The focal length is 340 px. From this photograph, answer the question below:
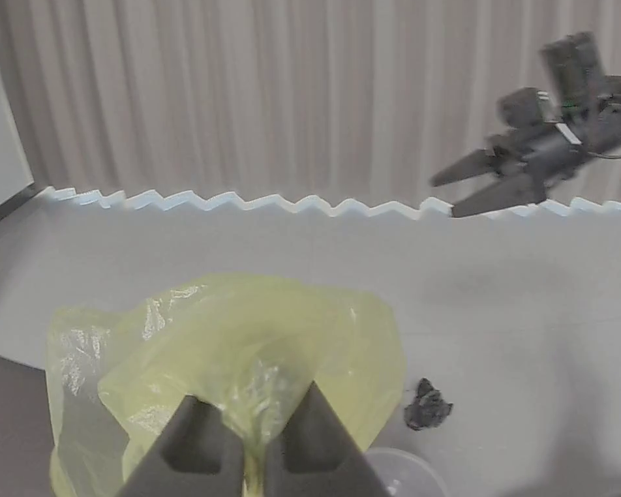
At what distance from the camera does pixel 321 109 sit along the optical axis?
4.331 ft

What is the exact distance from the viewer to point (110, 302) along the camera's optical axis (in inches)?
43.80

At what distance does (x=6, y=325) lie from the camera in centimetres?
95.2

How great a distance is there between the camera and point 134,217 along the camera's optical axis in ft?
5.151

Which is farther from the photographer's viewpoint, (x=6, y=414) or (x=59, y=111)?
(x=59, y=111)

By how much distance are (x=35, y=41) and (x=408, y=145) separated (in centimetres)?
191.9

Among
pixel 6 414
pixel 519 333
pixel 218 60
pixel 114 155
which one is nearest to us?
pixel 6 414

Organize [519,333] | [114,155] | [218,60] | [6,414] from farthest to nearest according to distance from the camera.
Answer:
[114,155] > [218,60] > [519,333] > [6,414]

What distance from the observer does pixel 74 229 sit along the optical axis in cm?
147.2

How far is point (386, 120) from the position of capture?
1.311m

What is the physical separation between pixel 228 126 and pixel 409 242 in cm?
92.5

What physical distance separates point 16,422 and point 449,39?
1.574 m

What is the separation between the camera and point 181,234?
4.802 feet

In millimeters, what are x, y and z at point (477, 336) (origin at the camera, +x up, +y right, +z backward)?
(-282, 514, -1027)

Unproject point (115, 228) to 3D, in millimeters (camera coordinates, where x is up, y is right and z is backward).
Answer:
(65, -949, -1492)

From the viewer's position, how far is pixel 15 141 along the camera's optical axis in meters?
1.469

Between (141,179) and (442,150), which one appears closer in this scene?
(442,150)

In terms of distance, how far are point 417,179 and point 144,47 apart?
1.362 meters

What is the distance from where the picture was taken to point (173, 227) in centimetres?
149.9

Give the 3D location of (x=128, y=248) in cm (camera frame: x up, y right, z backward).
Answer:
(-2.6, -79.8, -137.6)

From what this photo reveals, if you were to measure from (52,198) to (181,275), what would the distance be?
4.212 feet

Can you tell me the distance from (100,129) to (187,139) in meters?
0.510
